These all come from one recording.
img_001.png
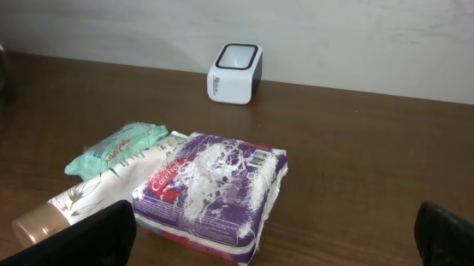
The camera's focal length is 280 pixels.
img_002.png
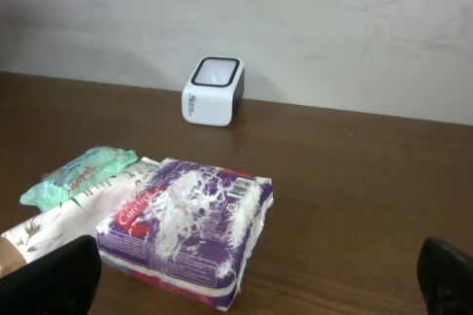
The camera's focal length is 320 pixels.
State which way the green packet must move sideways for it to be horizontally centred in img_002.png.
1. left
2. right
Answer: 2.
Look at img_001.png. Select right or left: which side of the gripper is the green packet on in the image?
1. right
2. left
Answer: 2.
